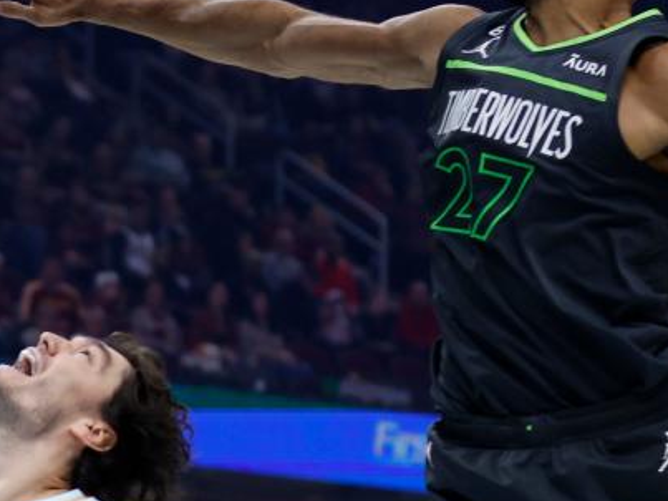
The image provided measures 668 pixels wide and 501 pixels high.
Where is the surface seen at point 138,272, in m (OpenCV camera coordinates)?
(-1.34, 0.15, 15.72)

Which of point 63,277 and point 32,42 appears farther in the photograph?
point 32,42

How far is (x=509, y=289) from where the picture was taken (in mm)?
3630

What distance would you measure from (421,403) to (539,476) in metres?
12.0

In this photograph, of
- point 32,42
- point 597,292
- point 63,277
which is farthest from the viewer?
point 32,42

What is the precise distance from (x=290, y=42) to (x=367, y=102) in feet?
51.8

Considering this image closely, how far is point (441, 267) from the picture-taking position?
3777mm

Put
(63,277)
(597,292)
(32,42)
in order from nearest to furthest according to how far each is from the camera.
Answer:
(597,292)
(63,277)
(32,42)

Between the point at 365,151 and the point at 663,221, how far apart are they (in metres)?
15.5

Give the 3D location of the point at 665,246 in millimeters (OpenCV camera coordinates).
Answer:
(533, -7, 3694)

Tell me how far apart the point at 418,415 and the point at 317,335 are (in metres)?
1.34

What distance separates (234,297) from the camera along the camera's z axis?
53.3 ft

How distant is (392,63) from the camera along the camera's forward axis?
4.08 m

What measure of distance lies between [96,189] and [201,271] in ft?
3.24

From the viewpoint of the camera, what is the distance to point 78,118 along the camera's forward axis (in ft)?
56.7

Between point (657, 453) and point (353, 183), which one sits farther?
point (353, 183)

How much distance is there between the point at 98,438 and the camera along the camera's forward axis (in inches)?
151

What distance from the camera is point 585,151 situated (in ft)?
11.8

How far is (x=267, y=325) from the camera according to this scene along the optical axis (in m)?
16.2

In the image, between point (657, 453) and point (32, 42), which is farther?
point (32, 42)

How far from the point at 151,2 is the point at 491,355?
1150 millimetres

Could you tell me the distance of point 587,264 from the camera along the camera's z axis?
3609mm

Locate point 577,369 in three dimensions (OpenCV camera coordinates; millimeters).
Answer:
(386, 188, 3632)
